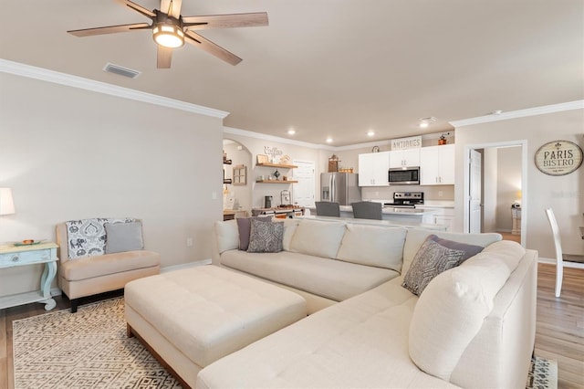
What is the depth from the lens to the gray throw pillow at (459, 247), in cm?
191.3
